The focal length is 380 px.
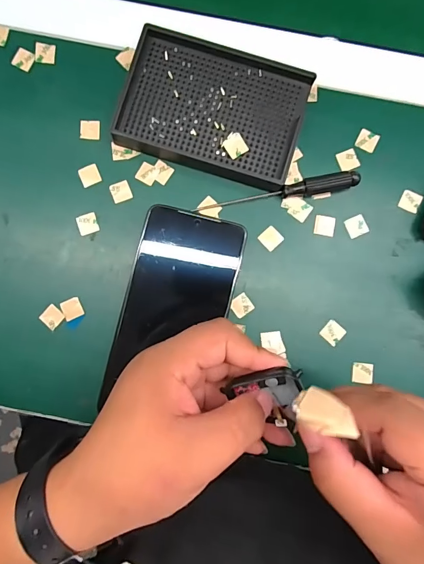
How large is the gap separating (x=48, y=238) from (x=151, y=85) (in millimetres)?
144

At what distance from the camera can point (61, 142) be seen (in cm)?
29.0

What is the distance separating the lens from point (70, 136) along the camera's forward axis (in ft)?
0.954

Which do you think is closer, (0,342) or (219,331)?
(219,331)

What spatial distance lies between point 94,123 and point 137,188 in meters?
0.064

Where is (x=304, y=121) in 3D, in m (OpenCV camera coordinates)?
(0.074, -0.130, 0.305)

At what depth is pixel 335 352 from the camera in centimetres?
30.4

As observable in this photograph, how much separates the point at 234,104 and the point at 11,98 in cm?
18.0

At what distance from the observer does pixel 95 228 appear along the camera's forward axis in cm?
29.1

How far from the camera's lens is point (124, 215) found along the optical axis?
29.5cm

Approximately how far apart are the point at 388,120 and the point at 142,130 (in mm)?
198

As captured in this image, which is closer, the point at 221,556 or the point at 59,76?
the point at 221,556

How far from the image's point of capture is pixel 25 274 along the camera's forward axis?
287mm

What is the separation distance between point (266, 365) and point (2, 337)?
211 millimetres

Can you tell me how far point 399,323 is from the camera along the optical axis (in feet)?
1.010

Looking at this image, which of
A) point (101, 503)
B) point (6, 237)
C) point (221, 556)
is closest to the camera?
point (101, 503)

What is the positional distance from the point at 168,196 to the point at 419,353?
23.0 cm

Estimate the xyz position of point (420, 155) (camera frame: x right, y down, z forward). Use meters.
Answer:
(0.168, -0.103, 0.314)

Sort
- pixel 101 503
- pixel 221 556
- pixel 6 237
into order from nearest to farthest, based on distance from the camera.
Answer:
pixel 101 503
pixel 221 556
pixel 6 237

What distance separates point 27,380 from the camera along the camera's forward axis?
28.6cm

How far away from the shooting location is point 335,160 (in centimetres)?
30.7

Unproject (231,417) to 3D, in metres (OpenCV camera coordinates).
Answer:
(0.010, 0.069, 0.196)

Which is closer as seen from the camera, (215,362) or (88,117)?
(215,362)
